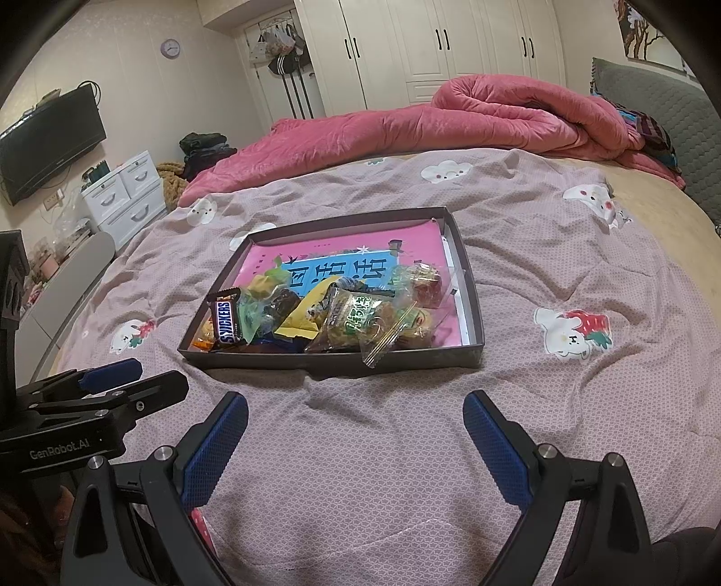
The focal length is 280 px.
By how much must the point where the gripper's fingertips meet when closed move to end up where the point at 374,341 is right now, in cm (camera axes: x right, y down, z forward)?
(1.1, -1.8, 7.2)

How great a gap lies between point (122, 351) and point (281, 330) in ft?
1.02

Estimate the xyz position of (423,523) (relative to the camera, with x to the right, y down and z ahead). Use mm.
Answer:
(42, 132, 136)

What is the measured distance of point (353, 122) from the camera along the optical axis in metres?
0.66

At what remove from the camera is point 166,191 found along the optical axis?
1265 millimetres

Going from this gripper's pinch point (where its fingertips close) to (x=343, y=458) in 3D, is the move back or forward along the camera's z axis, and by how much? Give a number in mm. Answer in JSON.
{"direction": "forward", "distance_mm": 54}

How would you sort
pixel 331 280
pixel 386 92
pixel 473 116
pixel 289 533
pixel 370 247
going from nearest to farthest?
pixel 289 533 < pixel 331 280 < pixel 370 247 < pixel 473 116 < pixel 386 92

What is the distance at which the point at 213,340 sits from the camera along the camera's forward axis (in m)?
0.25

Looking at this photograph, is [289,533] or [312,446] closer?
[289,533]

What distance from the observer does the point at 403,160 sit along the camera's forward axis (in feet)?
1.70

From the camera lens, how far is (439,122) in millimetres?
591

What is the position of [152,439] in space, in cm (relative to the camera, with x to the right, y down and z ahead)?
(-21.8, 13.2, 21.2)

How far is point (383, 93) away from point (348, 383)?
2630mm

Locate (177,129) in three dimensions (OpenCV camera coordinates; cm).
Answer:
(-148.9, -154.5, 153.6)

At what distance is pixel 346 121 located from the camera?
0.69 meters

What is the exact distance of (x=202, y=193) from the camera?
0.66 metres

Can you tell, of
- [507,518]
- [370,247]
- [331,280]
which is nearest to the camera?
[507,518]

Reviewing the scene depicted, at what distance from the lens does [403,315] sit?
20.9 centimetres

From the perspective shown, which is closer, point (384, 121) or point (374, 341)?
point (374, 341)

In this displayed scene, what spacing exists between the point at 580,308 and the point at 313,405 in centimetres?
28.0

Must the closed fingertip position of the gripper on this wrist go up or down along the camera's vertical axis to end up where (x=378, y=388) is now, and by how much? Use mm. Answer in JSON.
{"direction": "down", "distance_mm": 21}

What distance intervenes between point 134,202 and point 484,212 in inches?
66.11

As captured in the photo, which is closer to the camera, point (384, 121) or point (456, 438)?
point (456, 438)

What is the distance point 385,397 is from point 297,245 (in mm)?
270

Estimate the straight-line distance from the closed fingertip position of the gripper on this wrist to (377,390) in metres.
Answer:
0.09

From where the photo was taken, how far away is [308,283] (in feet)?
1.08

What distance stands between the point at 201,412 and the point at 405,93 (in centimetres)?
266.8
